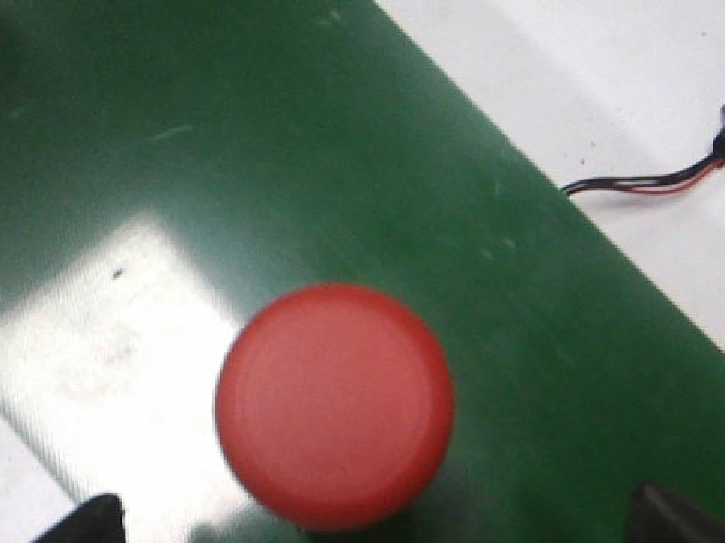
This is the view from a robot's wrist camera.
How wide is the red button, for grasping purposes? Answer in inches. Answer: roughly 1.2 inches
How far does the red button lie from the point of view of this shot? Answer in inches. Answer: roughly 3.7 inches
